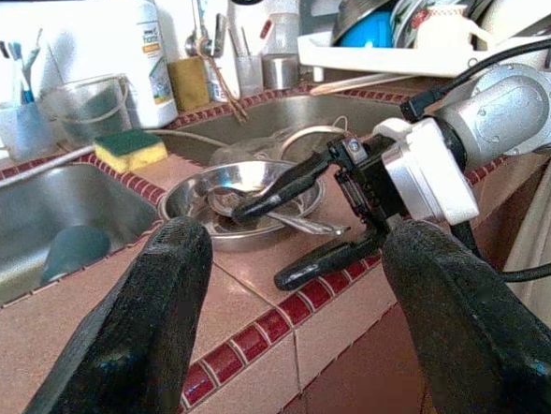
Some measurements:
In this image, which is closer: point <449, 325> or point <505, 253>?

point <449, 325>

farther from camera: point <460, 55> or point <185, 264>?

point <460, 55>

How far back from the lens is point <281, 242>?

30.7cm

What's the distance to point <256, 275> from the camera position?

27.5cm

